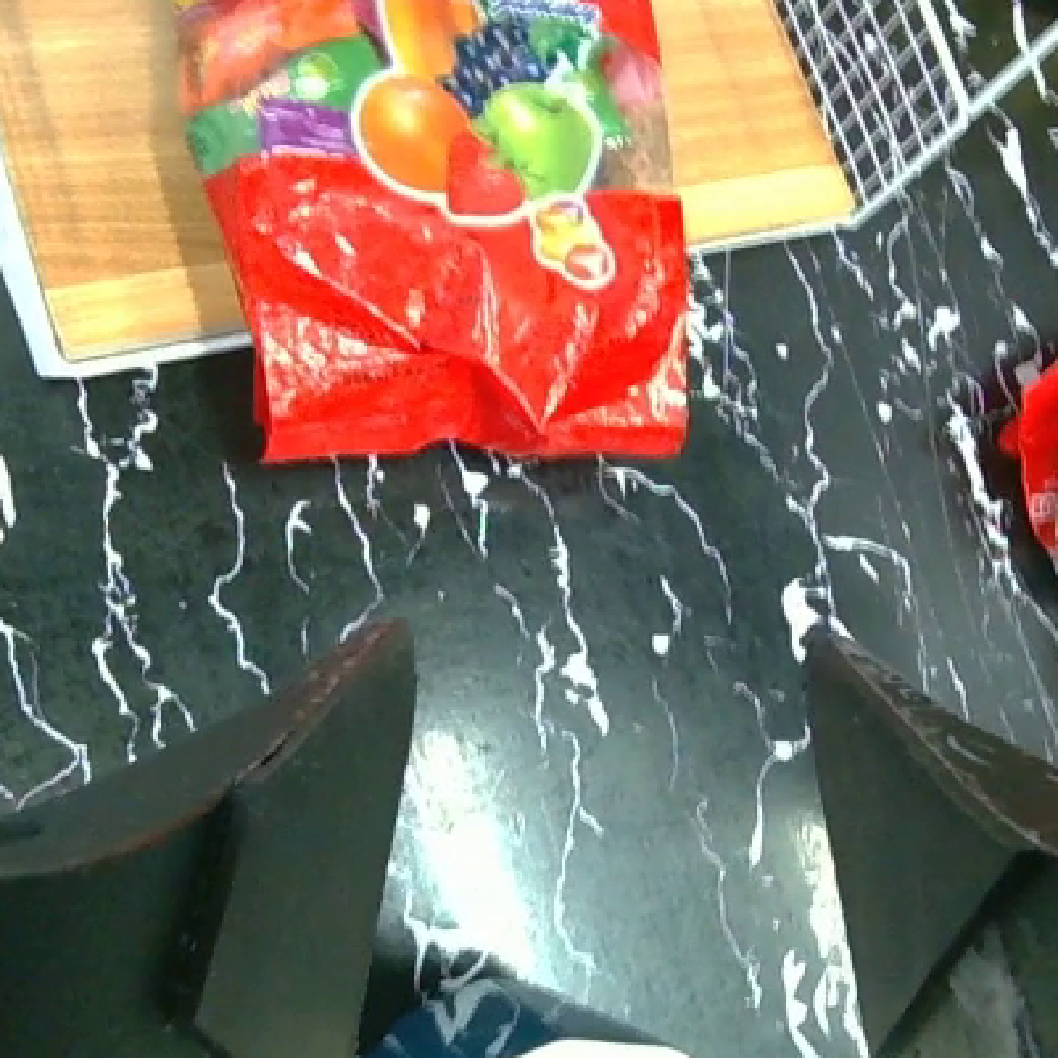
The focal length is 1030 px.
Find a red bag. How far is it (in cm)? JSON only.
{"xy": [423, 62], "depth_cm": 28.7}
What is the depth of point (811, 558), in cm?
37.9
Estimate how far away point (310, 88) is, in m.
0.275
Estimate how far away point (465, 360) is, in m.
0.292
